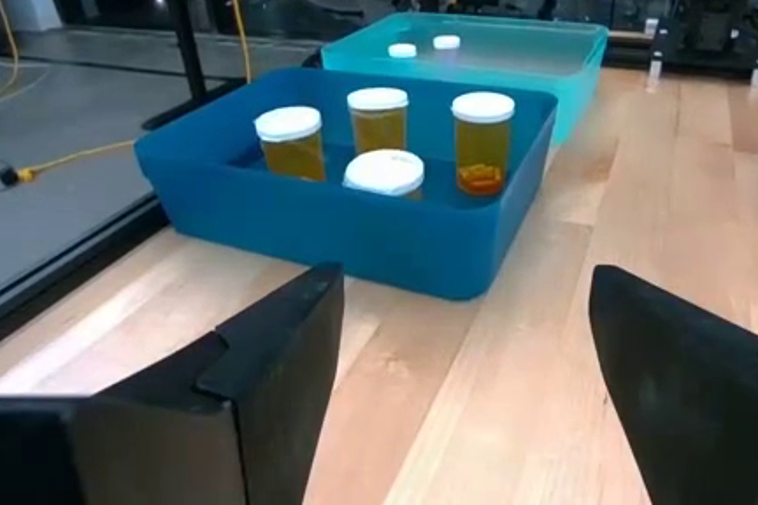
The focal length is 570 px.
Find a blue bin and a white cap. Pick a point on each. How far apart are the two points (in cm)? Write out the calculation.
Blue bin: at (423, 244), depth ≈ 31.0 cm
White cap: at (385, 172), depth ≈ 32.5 cm
Gap across the image ≈ 4.5 cm
Depth gap = 32.5 − 31.0 = 1.5 cm
Straight-line distance = √(gap across the image² + depth gap²) = √(4.5² + 1.5²) = 4.7 cm
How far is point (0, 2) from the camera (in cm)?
364.3
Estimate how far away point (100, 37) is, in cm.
406.9
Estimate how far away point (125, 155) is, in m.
2.36
